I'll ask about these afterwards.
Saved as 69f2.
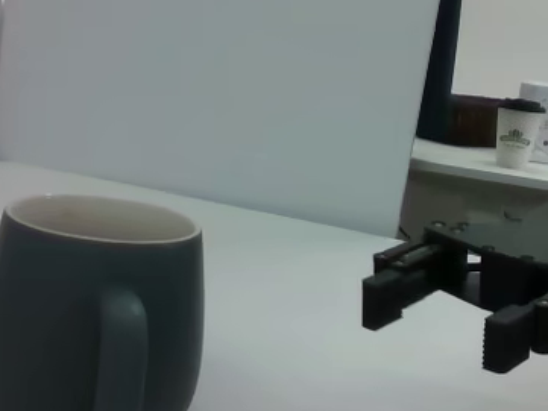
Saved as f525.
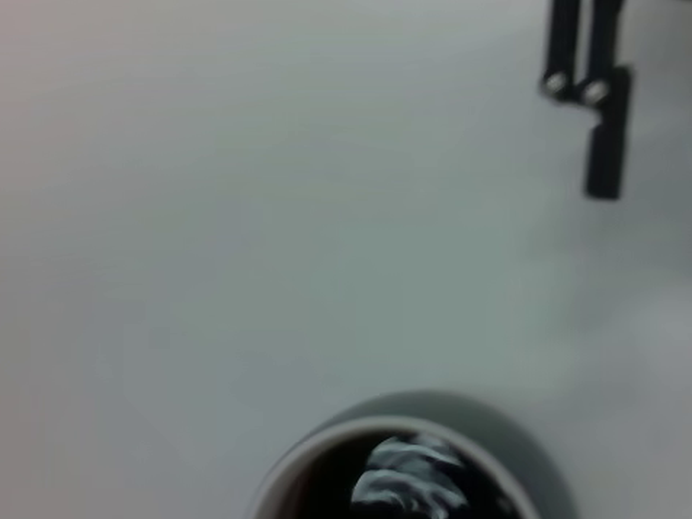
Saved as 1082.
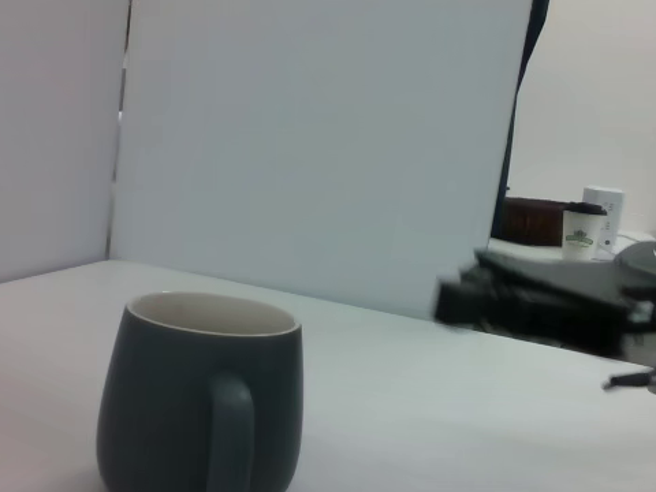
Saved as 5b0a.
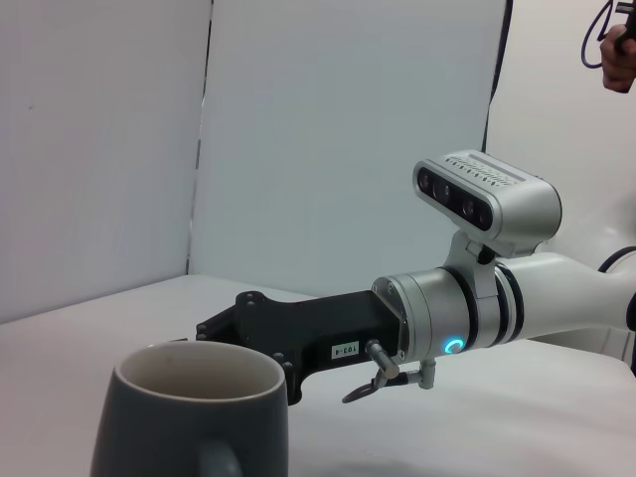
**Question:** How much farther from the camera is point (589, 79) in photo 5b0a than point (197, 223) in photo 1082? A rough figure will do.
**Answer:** 75 cm.

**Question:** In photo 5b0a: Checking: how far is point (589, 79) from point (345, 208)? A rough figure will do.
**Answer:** 114 cm.

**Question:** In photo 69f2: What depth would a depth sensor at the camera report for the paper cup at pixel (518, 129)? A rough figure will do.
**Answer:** 193 cm.

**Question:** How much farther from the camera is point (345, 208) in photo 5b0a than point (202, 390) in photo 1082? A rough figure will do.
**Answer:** 53 cm.

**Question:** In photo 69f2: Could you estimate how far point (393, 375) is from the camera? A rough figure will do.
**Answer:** 55 cm.

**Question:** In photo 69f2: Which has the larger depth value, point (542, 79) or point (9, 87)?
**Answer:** Point (542, 79).

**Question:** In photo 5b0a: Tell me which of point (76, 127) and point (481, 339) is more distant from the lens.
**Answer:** Point (76, 127).

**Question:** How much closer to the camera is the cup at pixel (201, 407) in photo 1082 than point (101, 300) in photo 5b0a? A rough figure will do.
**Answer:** 39 cm.

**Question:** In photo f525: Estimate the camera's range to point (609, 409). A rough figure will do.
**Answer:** 26 cm.

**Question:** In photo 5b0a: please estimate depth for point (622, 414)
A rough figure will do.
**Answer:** 60 cm.

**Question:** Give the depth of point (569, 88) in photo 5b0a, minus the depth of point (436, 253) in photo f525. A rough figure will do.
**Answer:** 144 cm.

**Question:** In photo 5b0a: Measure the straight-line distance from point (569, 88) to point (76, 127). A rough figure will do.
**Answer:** 146 cm.

